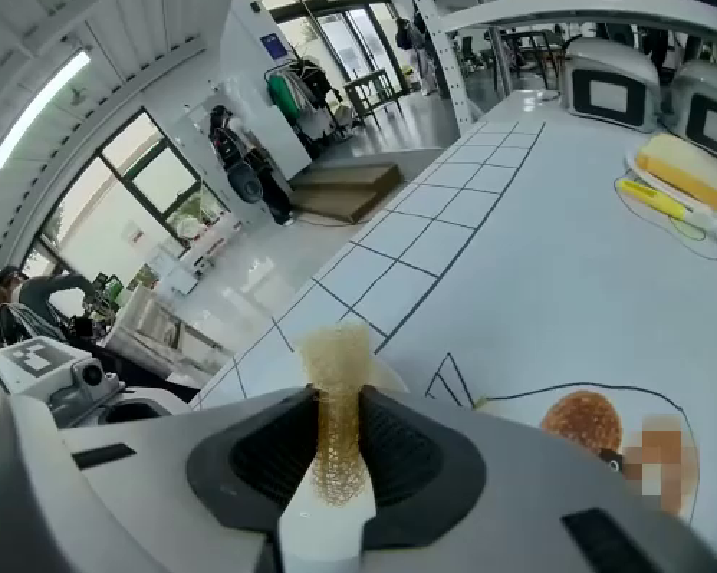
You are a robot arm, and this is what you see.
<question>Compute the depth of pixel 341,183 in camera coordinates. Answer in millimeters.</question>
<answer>2061</answer>
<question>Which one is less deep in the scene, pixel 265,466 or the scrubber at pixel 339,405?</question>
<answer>pixel 265,466</answer>
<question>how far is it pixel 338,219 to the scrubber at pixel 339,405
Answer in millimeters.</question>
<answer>2001</answer>
